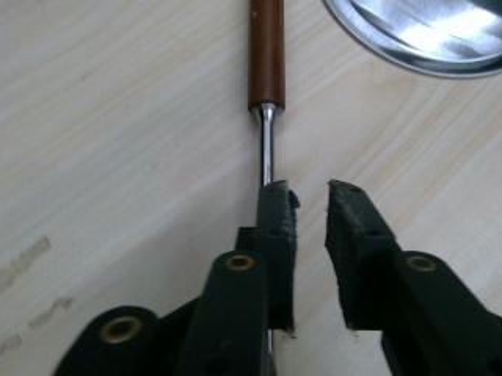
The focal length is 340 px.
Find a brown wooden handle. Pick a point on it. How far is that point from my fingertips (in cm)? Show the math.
Where the fingertips would meet: pixel (308, 210), depth ≈ 11.4 cm
Brown wooden handle: pixel (264, 68), depth ≈ 15.6 cm
Forward = object depth - fingertip depth = 15.6 - 11.4 = 4.2 cm
Right of the fingertips ≈ -1.6 cm
Down from the fingertips ≈ -6.3 cm
Total distance = √(forward² + right² + down²) = √(4.2² + (-1.6)² + (-6.3)²) = 7.7 cm
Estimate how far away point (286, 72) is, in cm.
17.3
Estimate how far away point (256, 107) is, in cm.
15.5
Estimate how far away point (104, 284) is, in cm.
14.3
